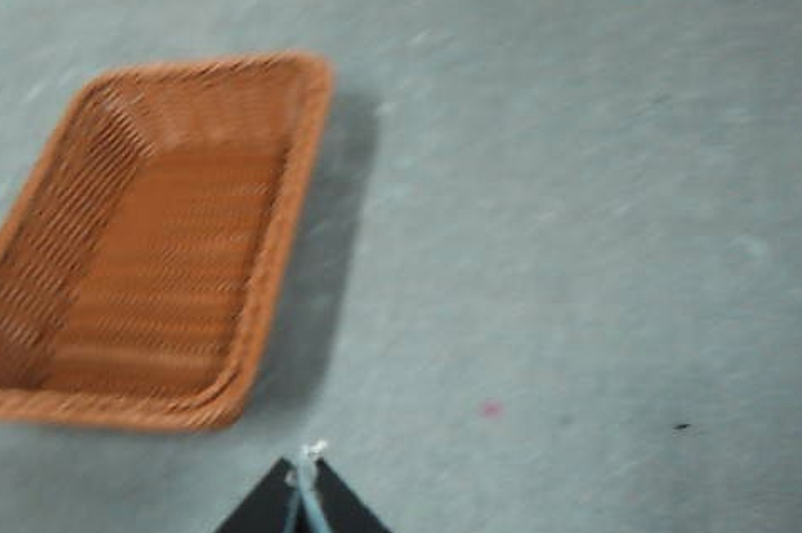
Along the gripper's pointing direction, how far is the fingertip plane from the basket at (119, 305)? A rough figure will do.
35 centimeters

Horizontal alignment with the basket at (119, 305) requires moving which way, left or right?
left

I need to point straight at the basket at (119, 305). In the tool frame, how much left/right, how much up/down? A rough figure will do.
12 centimeters to the left, then 9 centimeters down

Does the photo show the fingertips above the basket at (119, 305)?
no

